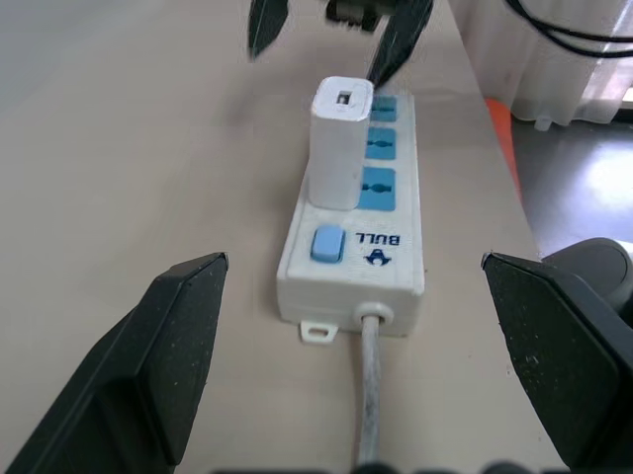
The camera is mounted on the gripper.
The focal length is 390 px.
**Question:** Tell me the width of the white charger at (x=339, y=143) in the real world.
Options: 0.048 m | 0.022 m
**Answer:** 0.022 m

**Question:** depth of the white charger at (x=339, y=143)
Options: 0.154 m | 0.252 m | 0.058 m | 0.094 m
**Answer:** 0.154 m

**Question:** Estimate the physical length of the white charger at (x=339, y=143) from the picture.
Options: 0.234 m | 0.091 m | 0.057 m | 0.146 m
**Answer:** 0.057 m

